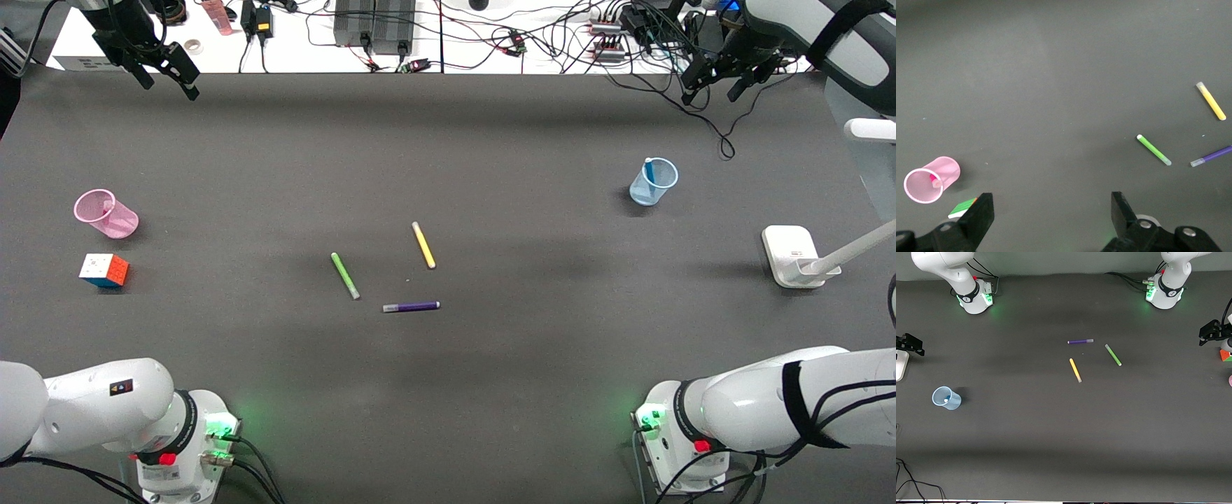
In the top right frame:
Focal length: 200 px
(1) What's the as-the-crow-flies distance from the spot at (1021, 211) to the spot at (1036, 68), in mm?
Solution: Close to 420 millimetres.
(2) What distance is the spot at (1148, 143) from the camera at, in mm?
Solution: 572 millimetres from the camera.
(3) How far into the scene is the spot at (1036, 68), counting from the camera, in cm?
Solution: Maybe 53.2 centimetres.
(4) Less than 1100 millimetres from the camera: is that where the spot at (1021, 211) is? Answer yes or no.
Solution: Yes
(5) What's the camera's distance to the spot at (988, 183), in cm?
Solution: Depth: 59.1 centimetres.
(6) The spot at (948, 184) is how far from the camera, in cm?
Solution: Maybe 52.3 centimetres.
